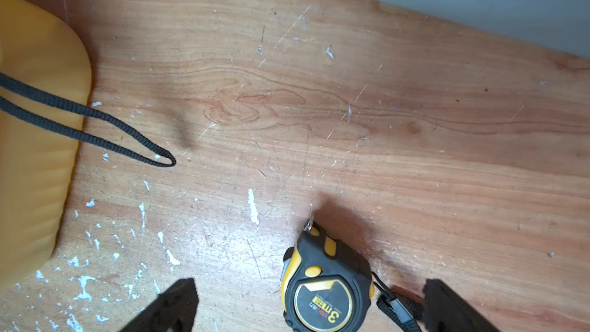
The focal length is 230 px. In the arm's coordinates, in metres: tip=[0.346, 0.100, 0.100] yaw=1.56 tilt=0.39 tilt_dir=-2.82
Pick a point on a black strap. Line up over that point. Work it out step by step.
Black strap: at (91, 138)
Where the gripper would land: (330, 219)
Error right in the image ≈ -0.155 m
Error up in the image ≈ 0.058 m
Image right, in the arm's axes = (cos(yaw), sin(yaw)) = (cos(1.56), sin(1.56)) = (0.011, 1.000)
Image up, in the arm's axes = (-sin(yaw), cos(yaw)) = (-1.000, 0.011)
Move = error right × image right + error up × image up = -0.155 × (0.011, 1.000) + 0.058 × (-1.000, 0.011) = (-0.060, -0.154) m
New position = tip + move = (0.346, 0.100) + (-0.060, -0.154) = (0.286, -0.054) m
Length of the move = √((-0.060)² + (-0.154)²) = 0.165 m
Already lined up (within 0.02 m)? 0.165 ≥ 0.02, so no
